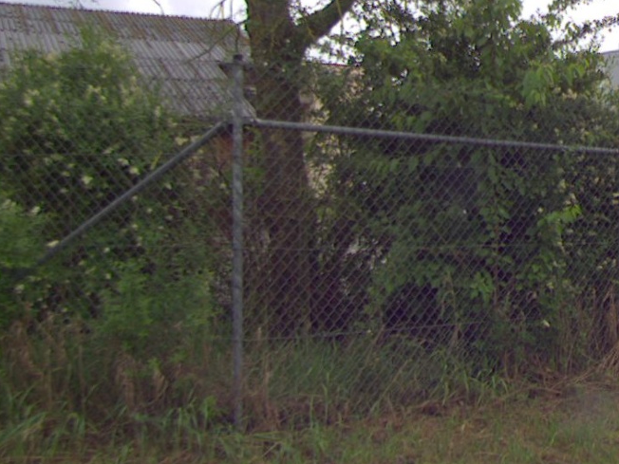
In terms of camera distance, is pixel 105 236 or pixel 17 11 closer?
pixel 105 236

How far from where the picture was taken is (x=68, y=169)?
7024 millimetres

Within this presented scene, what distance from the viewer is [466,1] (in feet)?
21.3

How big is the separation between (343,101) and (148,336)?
8.69 feet

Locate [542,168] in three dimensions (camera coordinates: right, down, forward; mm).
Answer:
(1697, -446, 6754)

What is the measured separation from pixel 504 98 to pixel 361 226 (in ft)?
4.26

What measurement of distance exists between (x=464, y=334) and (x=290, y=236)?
146 centimetres

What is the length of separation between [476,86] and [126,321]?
2.53 meters

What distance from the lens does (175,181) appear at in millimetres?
6926

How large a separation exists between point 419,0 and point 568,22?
4.00 feet

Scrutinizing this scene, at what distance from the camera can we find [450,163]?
22.3 feet

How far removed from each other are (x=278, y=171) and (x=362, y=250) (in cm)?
87

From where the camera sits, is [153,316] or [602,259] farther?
[602,259]

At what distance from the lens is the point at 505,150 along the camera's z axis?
672 cm

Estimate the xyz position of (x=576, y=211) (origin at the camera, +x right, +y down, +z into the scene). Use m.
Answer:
(1.74, -0.13, 5.99)

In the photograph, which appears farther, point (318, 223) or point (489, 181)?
point (318, 223)

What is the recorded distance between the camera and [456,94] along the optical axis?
5980mm

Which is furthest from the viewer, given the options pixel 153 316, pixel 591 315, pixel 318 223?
pixel 318 223

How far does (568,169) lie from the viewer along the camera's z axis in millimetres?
6764

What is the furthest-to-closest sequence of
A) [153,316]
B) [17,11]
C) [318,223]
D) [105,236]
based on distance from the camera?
[17,11], [318,223], [105,236], [153,316]

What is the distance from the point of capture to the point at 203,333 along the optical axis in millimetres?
6525

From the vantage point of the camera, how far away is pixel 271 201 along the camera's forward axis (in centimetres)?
720

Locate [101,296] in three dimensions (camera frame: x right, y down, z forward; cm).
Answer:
(-115, 35, 581)
